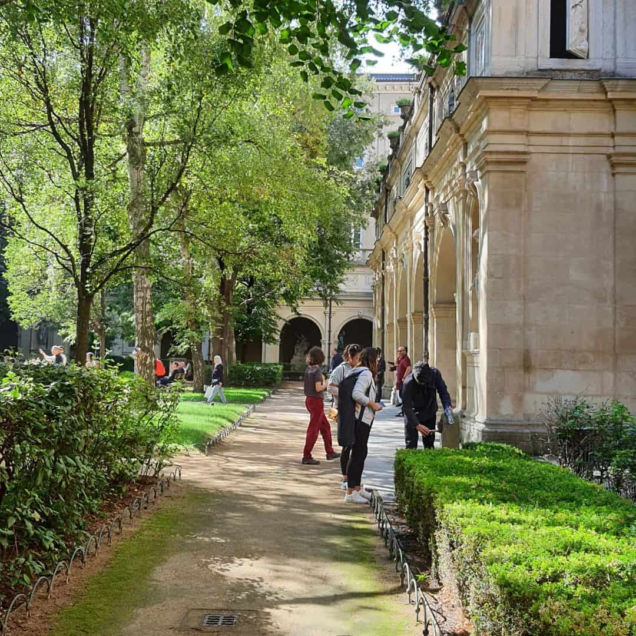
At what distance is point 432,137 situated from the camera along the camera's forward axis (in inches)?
793

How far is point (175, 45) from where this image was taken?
1073 cm

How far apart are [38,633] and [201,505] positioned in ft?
12.3

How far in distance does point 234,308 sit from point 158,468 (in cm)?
1918

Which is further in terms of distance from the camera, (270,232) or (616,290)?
(270,232)

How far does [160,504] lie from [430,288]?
12.6 meters

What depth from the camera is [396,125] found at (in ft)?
178

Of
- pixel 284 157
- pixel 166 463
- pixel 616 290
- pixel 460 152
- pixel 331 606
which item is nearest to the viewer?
pixel 331 606

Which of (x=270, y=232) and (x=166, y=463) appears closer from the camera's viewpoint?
(x=166, y=463)

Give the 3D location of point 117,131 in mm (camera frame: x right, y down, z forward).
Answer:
(-3490, -3244, 12977)

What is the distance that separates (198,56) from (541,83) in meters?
5.70

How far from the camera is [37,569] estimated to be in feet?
15.3

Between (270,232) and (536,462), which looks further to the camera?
(270,232)

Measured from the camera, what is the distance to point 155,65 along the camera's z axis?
14977mm

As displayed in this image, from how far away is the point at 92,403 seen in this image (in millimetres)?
6492

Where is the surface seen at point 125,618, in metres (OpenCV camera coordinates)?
(-1.19, 1.85, 4.61)

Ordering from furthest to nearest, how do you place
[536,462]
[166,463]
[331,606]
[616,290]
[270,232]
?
1. [270,232]
2. [616,290]
3. [166,463]
4. [536,462]
5. [331,606]

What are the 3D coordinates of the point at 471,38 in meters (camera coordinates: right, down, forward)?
(3.06, -5.57, 14.87)

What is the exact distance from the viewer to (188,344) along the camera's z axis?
2883 cm

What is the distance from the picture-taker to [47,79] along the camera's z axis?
436 inches

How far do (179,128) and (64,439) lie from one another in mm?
7238

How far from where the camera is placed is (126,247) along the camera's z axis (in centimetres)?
1105

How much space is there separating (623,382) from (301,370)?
33873 mm
